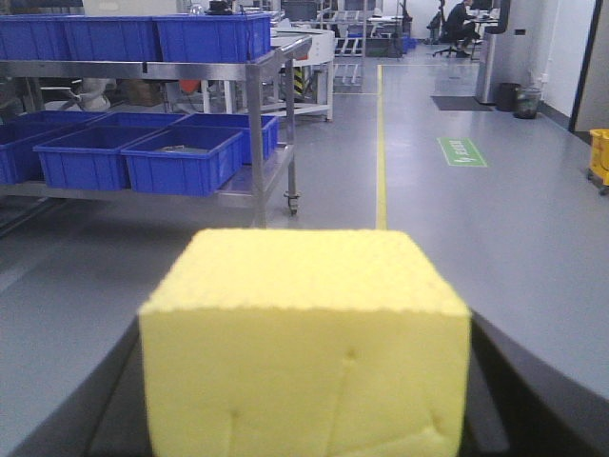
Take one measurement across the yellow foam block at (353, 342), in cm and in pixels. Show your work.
True size ≈ 5.2 cm
Opposite edges: (140, 342), (470, 342)
Size in pixels = 470 − 140 = 330 px
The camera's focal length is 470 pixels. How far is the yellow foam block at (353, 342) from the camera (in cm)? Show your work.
Distance from the camera = focal length × true size ÷ size in pixels = 470 × 5.2 ÷ 330 = 7.4 cm
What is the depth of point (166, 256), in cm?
209.5
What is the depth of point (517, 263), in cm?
203.5
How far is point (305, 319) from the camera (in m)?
0.070
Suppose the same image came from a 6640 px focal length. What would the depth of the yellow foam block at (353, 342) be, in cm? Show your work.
Distance from the camera = focal length × true size ÷ size in pixels = 6640 × 5.2 ÷ 330 = 104.6 cm
